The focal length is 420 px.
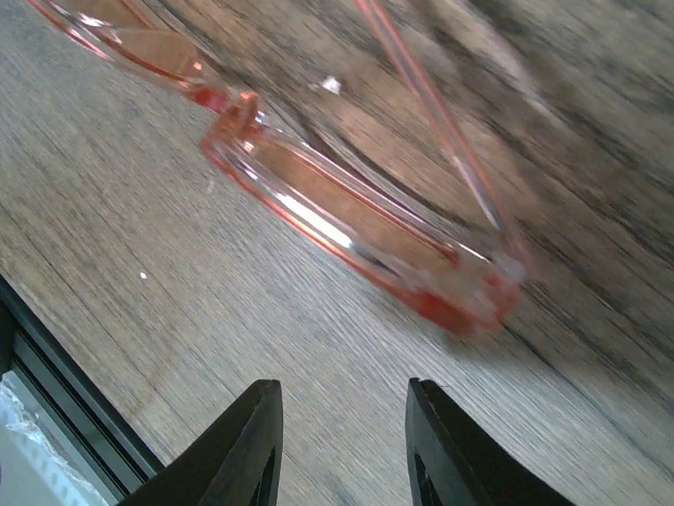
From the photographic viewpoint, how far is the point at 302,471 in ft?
0.501

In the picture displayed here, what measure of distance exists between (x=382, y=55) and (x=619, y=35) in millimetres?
45

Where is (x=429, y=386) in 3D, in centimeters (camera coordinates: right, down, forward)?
(1.9, 2.8, 8.8)

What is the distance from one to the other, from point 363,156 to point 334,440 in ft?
0.307

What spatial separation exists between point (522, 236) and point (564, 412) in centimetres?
4.4

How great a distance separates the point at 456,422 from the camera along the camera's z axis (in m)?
0.072

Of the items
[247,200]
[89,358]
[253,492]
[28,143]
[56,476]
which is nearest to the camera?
[253,492]

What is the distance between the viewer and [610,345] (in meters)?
0.089

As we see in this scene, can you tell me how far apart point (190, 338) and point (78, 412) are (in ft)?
0.407

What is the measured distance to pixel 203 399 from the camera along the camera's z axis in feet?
0.556

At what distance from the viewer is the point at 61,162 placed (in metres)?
0.168

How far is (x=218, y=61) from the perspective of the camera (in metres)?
0.116

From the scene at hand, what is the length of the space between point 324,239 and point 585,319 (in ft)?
0.215

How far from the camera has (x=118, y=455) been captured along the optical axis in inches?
8.74

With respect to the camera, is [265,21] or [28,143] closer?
[265,21]

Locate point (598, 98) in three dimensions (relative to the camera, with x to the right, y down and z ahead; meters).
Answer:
(0.048, -0.028, 0.077)

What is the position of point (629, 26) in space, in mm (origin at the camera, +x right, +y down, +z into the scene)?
(50, -39, 72)

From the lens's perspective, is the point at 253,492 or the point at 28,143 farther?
the point at 28,143

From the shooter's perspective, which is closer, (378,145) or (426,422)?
(426,422)

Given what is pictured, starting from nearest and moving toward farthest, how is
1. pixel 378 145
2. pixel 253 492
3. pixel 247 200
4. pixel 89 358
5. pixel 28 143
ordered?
pixel 253 492 < pixel 378 145 < pixel 247 200 < pixel 28 143 < pixel 89 358

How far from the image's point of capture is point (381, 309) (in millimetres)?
115

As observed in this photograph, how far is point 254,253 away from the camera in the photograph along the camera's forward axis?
0.431 ft

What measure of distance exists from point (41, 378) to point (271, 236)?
0.208 metres
